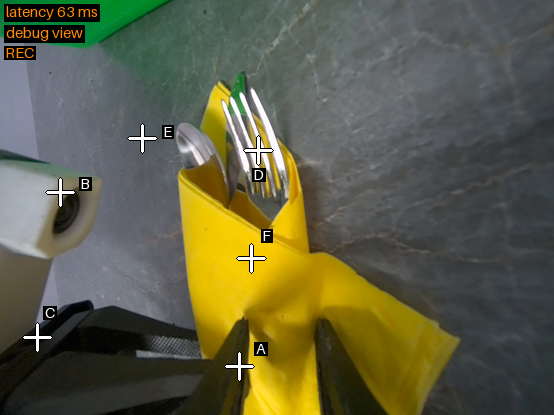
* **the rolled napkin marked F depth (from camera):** 0.092 m
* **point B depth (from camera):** 0.086 m
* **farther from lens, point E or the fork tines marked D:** point E
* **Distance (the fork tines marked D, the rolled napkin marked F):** 0.043 m
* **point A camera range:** 0.076 m
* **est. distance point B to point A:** 0.085 m
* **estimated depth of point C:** 0.117 m
